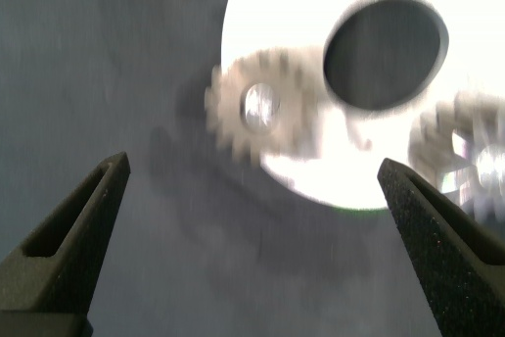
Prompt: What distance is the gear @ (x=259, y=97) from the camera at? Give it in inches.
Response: 5.5 in

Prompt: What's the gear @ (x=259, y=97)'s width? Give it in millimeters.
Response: 53 mm

